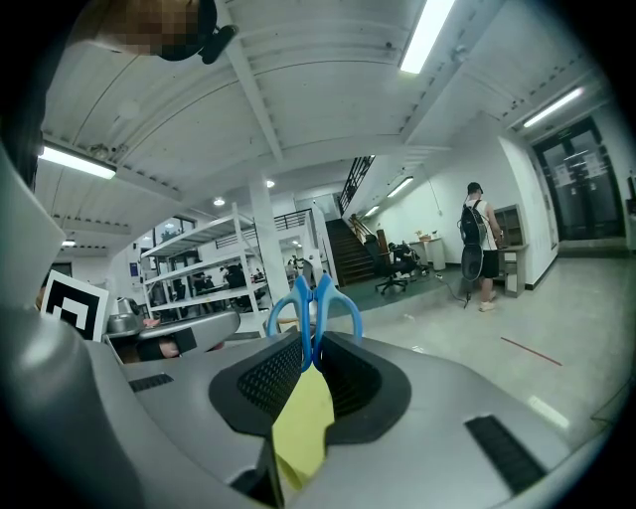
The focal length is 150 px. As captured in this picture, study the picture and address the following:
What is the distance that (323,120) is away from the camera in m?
1.470

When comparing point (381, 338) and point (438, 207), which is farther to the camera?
point (438, 207)

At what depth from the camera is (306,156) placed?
1.891 m

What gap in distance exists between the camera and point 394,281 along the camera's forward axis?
2520 mm

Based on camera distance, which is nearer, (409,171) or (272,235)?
(272,235)

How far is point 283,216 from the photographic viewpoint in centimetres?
672.9

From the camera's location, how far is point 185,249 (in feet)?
6.075

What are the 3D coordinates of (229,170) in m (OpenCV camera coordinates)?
(-1.314, -1.280, 1.877)

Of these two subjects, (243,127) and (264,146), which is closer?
(243,127)

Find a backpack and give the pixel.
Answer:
[478, 249]

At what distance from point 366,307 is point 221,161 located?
2967mm

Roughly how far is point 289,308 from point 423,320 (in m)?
1.833

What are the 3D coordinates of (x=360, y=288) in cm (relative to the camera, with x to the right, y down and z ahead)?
(94.4, 72.0, 307.4)

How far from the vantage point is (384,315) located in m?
1.920

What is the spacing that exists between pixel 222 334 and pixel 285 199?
725.3 cm

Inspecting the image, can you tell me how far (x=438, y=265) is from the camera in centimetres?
284.7

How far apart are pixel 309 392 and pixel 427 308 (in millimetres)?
2313

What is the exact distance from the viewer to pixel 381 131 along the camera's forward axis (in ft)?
5.780
